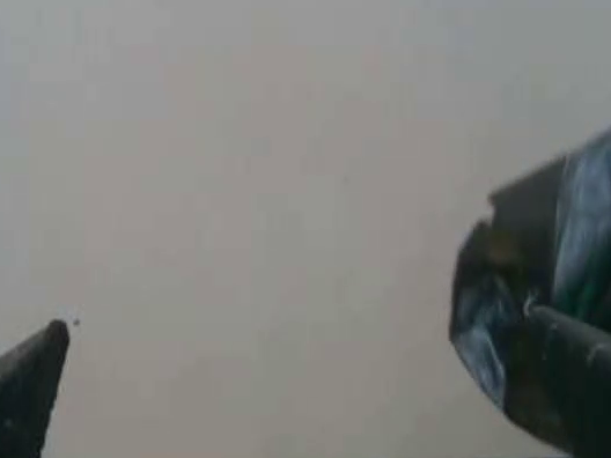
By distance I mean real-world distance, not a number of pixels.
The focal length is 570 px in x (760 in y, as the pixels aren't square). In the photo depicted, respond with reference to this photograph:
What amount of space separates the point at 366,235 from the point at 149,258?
25.9 cm

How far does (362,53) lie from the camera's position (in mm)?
604

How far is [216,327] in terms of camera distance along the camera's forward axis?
68.8 cm

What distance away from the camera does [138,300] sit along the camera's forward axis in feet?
2.25

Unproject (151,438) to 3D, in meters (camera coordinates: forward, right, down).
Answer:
(0.737, -0.211, 0.215)

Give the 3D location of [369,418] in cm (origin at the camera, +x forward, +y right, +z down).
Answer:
(70.1, 7.9, 17.7)

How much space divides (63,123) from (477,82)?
1.504 feet

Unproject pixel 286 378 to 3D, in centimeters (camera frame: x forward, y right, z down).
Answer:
(69.9, -2.5, 14.1)

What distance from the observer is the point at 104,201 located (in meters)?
0.65

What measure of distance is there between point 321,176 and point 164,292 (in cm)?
22.0

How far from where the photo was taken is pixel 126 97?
2.052 feet

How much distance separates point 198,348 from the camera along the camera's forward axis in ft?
2.29

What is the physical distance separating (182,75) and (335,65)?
166 mm

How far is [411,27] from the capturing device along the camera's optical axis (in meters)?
0.59

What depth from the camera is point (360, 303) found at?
0.67m

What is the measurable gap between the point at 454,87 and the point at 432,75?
0.081 feet

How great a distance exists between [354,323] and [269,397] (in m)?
0.13

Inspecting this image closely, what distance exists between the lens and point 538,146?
0.62 m
